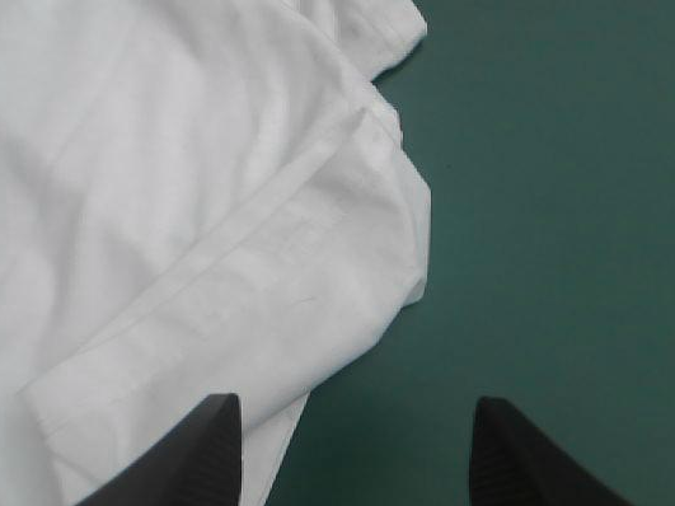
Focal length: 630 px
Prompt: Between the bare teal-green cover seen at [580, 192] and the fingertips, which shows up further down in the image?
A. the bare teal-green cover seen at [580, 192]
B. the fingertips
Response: B

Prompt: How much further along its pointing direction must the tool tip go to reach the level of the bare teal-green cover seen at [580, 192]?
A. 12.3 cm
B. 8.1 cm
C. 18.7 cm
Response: C

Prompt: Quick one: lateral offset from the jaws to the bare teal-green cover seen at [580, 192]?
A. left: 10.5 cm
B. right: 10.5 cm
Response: B

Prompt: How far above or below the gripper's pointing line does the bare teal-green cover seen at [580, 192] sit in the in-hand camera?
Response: Up: 0.5 cm

